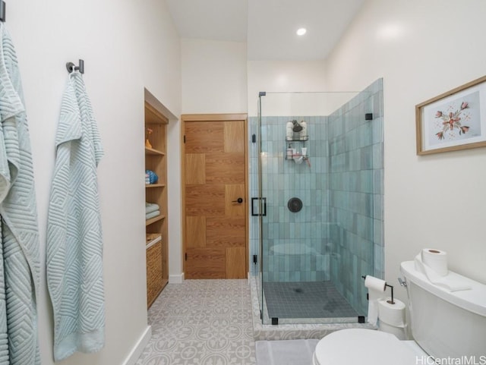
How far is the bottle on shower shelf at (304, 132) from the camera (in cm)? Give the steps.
Edges: (303, 121), (303, 140)
Physical span ≈ 18.7 cm
Apparent span = 140 - 121 = 19 px
Focal length ≈ 230 px
Depth = focal length · physical span / apparent span = 230 · 18.7 / 19 = 226.4 cm
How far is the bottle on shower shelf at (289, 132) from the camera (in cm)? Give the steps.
Edges: (289, 121), (289, 140)
Physical span ≈ 19.0 cm
Apparent span = 140 - 121 = 19 px
Depth = focal length · physical span / apparent span = 230 · 19.0 / 19 = 230.0 cm
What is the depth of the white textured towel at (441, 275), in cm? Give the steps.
Edges: (422, 249), (467, 290)
Physical span ≈ 25.1 cm
Apparent span = √((467 - 422)² + (290 - 249)²) = 61 px
Depth = focal length · physical span / apparent span = 230 · 25.1 / 61 = 94.6 cm
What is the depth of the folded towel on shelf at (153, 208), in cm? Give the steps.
Edges: (145, 208), (159, 208)
Physical span ≈ 13.9 cm
Apparent span = 159 - 145 = 14 px
Depth = focal length · physical span / apparent span = 230 · 13.9 / 14 = 228.4 cm
